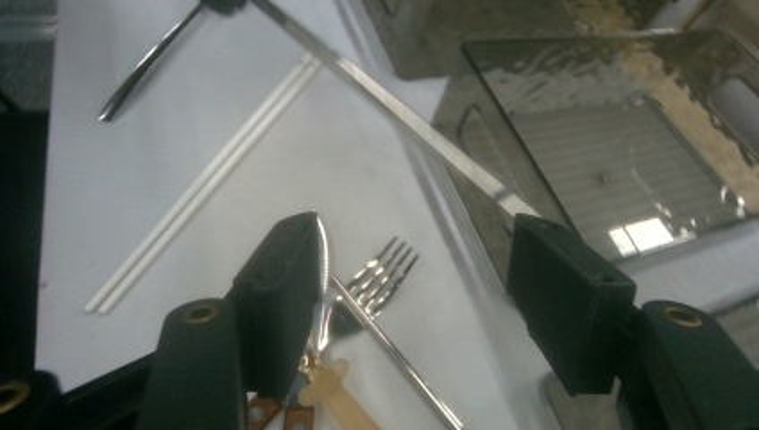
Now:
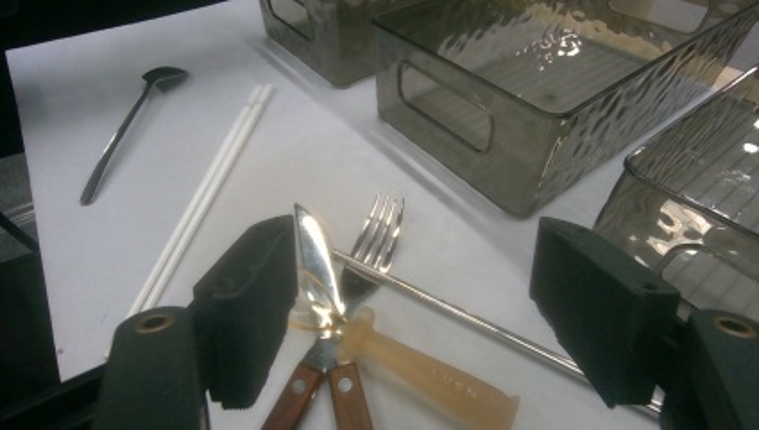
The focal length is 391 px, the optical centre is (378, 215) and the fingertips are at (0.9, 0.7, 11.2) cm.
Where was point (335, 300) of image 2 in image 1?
[319, 331]
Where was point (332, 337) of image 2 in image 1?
[302, 373]
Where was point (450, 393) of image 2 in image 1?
out of view
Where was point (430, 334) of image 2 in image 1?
[394, 408]
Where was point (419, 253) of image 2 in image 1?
[412, 307]
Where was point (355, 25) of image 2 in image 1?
[443, 21]
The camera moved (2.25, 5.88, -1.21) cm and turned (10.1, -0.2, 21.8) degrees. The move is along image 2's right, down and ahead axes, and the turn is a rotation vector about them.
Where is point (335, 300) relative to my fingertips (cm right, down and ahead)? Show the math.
Match in image 1: (319, 331)
Lens distortion: small
Corrected for the turn = (319, 331) rotated by (-10.1, 0.2, -21.8) degrees = (380, 424)
Shift in y = 424 − 300 = 124 px
Pixels from centre = 424 − 215 = 209 px
Depth = (focal length × move down − pixels from centre × move ahead) ÷ shift = (391 × 5.88 − 209 × (-1.21)) ÷ 124 = (2299.08 − (-252.89)) ÷ 124 = 2551.97 ÷ 124 = 20.6 cm
Right of the camera = (x − centre x) × depth ÷ focal length = (335 − 378) × 20.6 ÷ 391 = -2.3 cm
Down from the camera = (y − centre y) × depth ÷ focal length = (300 − 215) × 20.6 ÷ 391 = 4.5 cm
From the fingertips = (right, down, depth) − fingertips = (-2.3, 4.5, 20.6) − (0.9, 0.7, 11.2) = (-3.2, 3.8, 9.4) cm
Would the fingertips close on that exact spot? no
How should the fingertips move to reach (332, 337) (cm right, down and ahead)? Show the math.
Match in image 1: (302, 373)
Lens distortion: small
Corrected for the turn = (302, 373) rotated by (-10.1, 0.2, -21.8) degrees = (380, 478)
Shift in y = 478 − 337 = 141 px
Pixels from centre = 478 − 215 = 263 px
Depth = (focal length × move down − pixels from centre × move ahead) ÷ shift = (391 × 5.88 − 263 × (-1.21)) ÷ 141 = (2299.08 − (-318.23)) ÷ 141 = 2617.31 ÷ 141 = 18.6 cm
Right of the camera = (x − centre x) × depth ÷ focal length = (332 − 378) × 18.6 ÷ 391 = -2.2 cm
Down from the camera = (y − centre y) × depth ÷ focal length = (337 − 215) × 18.6 ÷ 391 = 5.8 cm
From the fingertips = (right, down, depth) − fingertips = (-2.2, 5.8, 18.6) − (0.9, 0.7, 11.2) = (-3.1, 5.1, 7.4) cm
Would the fingertips close on that exact spot? no
